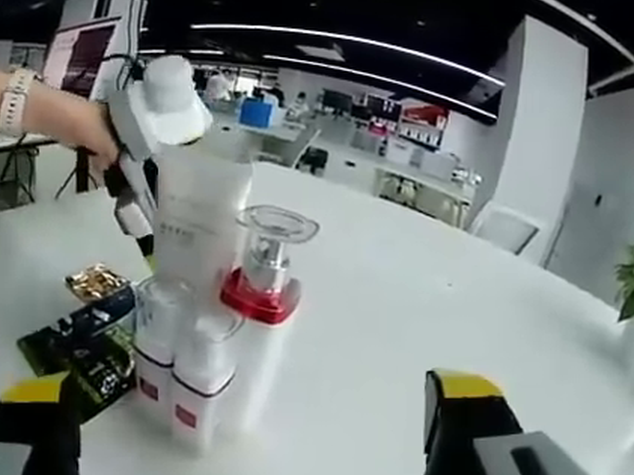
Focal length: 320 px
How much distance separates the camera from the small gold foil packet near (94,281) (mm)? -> 291
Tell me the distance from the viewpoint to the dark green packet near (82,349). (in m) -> 0.202
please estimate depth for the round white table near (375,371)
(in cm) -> 30.7
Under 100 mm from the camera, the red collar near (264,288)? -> No
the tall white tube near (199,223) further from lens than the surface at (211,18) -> No
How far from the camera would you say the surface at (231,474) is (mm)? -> 164
